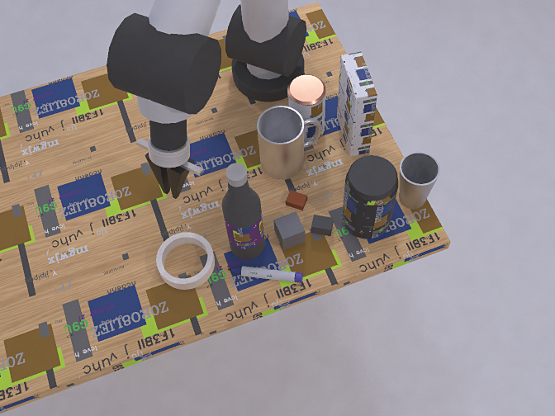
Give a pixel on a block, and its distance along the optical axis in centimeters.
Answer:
[322,225], 122.3 centimeters

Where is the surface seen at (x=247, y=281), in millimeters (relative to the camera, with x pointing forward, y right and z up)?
(1203, -50, -123)

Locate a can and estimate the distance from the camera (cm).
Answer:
(308, 101), 122.9 cm

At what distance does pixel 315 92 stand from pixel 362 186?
211mm

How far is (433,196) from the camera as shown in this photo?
2066mm

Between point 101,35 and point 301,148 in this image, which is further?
point 101,35

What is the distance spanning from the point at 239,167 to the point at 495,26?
5.342 feet

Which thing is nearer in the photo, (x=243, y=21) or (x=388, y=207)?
(x=388, y=207)

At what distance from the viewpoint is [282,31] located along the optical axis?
4.163ft

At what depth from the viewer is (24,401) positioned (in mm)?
1133

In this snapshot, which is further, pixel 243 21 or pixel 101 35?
pixel 101 35

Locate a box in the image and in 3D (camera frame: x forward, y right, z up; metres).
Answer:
[356,103], at (1.178, 0.129, 0.170)

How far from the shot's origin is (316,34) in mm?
1462

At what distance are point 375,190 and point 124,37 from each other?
435mm

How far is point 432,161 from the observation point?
1200mm

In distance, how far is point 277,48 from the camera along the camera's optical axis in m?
1.27

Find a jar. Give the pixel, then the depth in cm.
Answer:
[369,196], 111.2 cm

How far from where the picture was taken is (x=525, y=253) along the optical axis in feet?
6.46

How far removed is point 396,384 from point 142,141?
3.322 ft

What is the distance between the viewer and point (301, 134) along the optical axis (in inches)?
47.62

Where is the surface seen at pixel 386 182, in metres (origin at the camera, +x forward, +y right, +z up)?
(1.122, 0.170, 0.040)
